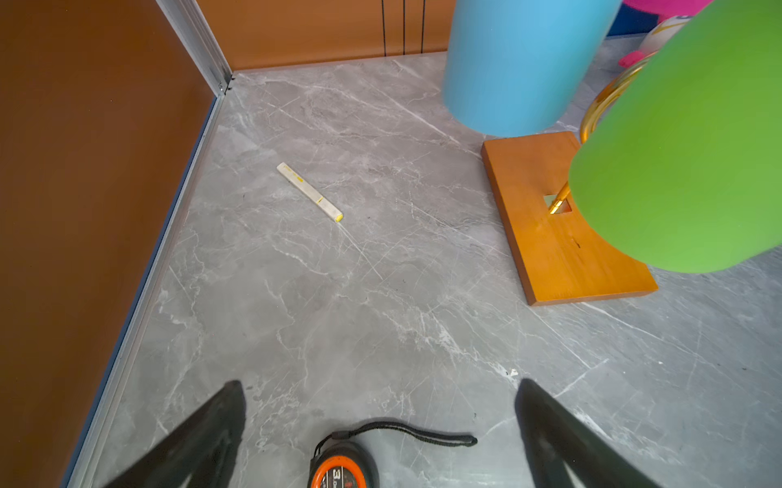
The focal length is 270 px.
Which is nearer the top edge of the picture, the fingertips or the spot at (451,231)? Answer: the spot at (451,231)
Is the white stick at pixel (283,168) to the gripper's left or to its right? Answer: left
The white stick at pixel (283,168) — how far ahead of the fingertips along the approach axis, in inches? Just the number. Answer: 13.3
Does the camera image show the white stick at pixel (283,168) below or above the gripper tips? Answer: above
